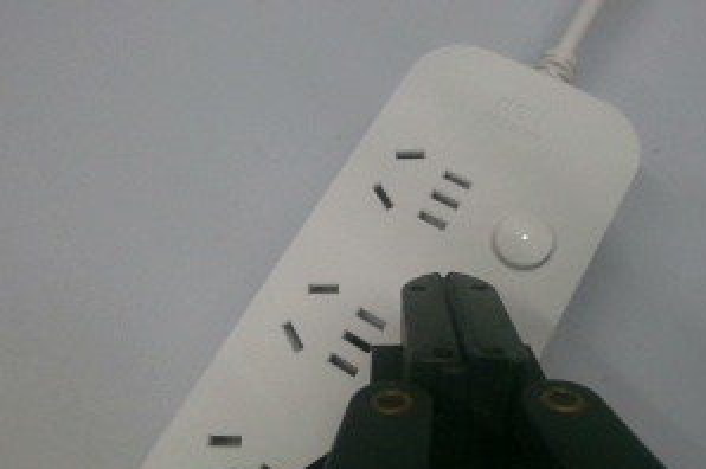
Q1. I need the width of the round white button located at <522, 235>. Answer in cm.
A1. 1.4 centimetres

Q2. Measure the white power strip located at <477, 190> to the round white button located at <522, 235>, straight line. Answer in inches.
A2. 0.6 inches

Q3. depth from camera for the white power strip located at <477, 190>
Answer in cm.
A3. 13.1 centimetres

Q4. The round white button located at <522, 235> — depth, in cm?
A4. 12.5 centimetres

